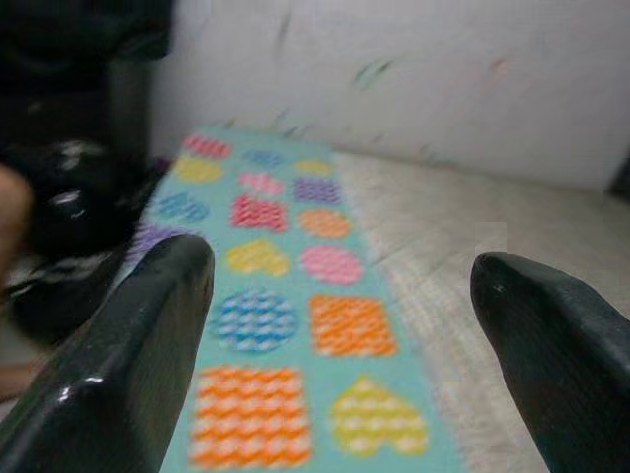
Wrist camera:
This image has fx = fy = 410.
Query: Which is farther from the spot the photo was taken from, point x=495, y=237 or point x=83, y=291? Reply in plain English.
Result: From the camera's viewpoint, the farther of point x=495, y=237 and point x=83, y=291 is point x=495, y=237.
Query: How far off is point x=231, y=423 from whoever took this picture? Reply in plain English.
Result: Measured from the camera, point x=231, y=423 is 0.470 meters away.
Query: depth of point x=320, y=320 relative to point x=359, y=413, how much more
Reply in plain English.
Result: The additional distance from the camera to point x=320, y=320, beyond point x=359, y=413, is 0.138 meters.
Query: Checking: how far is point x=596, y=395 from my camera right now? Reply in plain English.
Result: Along the camera's viewing axis, point x=596, y=395 is 0.061 meters out.
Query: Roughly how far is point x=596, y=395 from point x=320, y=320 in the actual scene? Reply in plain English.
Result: In the real scene, point x=596, y=395 and point x=320, y=320 are separated by 0.607 meters, point to point.
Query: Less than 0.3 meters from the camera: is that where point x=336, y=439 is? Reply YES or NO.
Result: NO
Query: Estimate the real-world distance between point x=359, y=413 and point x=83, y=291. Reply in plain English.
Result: The distance of point x=359, y=413 from point x=83, y=291 is about 0.666 meters.
